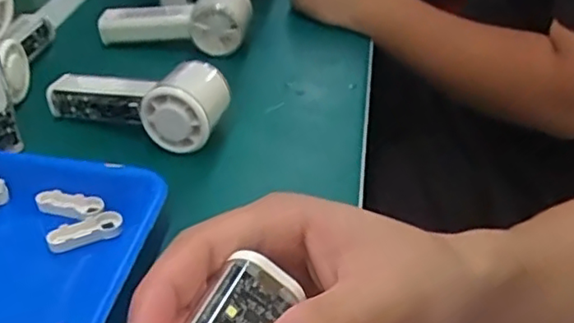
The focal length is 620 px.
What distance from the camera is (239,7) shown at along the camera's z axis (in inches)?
25.50

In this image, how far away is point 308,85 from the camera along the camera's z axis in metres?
0.600

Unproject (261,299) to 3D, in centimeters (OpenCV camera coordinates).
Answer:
(-0.8, 4.3, 19.2)

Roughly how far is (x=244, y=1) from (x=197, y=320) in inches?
20.64

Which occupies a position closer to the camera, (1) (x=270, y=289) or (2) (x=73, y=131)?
(1) (x=270, y=289)

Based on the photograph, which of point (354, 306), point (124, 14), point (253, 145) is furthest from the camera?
point (124, 14)

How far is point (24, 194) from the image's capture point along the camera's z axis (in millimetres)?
433

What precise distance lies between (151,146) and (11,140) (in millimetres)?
112

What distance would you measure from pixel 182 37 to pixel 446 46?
27.4cm

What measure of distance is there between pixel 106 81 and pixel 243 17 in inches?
7.66

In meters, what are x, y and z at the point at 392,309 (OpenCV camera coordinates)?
(0.032, 0.045, 0.190)

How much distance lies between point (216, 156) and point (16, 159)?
155 millimetres

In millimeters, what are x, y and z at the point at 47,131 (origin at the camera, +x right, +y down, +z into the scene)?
(-212, -26, 533)

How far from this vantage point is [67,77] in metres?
0.518

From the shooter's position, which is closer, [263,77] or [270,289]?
[270,289]

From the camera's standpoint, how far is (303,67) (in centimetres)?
62.9

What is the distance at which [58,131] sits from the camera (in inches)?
20.93

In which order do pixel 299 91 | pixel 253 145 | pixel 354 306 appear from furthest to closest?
pixel 299 91 > pixel 253 145 > pixel 354 306

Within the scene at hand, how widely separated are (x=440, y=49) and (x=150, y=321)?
56.0 cm

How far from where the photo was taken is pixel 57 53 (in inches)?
24.76

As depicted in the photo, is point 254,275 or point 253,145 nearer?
point 254,275

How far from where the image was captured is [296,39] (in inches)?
26.74

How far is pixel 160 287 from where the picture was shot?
181mm
